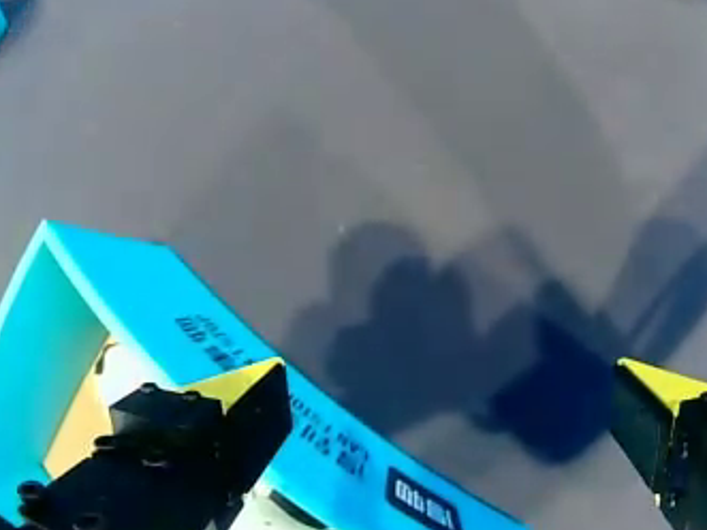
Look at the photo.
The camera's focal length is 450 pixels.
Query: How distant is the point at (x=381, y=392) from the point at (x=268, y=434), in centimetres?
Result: I get 22.6 cm.
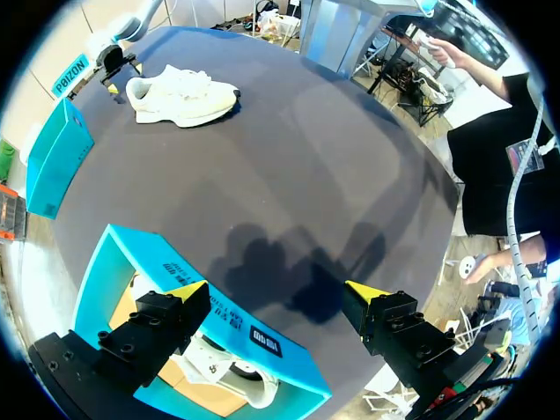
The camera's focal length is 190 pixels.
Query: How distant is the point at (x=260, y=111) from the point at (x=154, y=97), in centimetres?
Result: I get 25.2 cm.
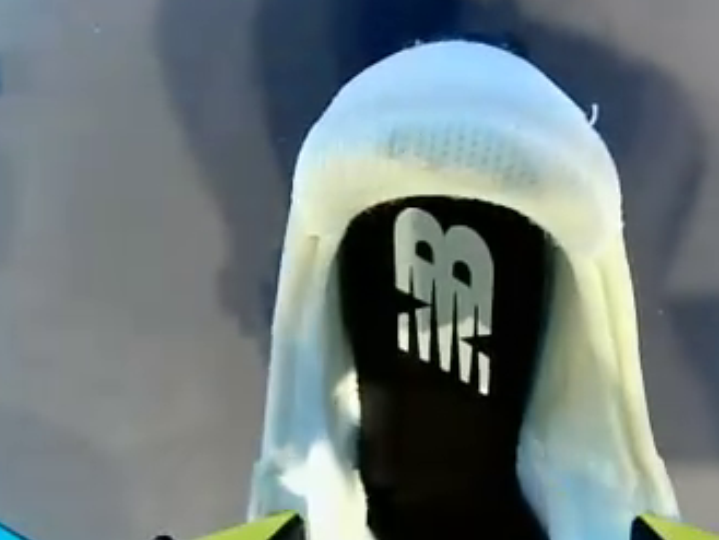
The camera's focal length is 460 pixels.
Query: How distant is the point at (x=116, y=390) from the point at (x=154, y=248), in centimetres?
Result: I get 8.0 cm.
